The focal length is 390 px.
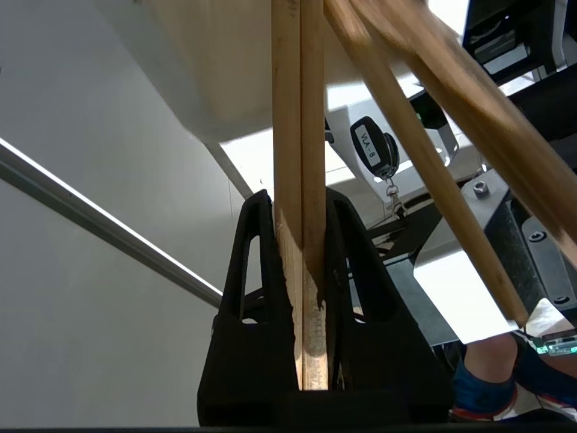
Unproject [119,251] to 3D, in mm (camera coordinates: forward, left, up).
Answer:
(439, 196, -41)

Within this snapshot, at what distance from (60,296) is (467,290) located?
1.133ft

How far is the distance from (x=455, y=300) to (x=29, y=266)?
1.163 ft

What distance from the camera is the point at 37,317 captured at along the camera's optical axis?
31.0cm

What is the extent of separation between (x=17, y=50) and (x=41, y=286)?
25.3 centimetres

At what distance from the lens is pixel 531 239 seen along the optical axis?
277mm

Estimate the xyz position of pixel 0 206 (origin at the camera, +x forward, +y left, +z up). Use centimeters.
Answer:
(31.3, 24.4, 0.8)

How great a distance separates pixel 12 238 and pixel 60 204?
70 millimetres

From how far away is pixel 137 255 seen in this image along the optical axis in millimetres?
468

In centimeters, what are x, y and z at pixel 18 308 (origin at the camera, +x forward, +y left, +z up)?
(29.7, 21.6, -7.4)

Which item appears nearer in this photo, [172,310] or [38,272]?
[38,272]

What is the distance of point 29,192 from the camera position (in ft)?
1.138

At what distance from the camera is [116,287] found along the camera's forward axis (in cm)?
41.5

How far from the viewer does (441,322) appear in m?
0.327

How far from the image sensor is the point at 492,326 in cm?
32.4

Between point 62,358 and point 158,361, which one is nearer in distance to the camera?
point 62,358

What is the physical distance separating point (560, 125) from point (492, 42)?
0.260 m

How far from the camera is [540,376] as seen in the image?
1.057m

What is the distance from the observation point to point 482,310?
1.031ft

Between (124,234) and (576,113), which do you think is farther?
(124,234)

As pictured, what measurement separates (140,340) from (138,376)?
0.039m
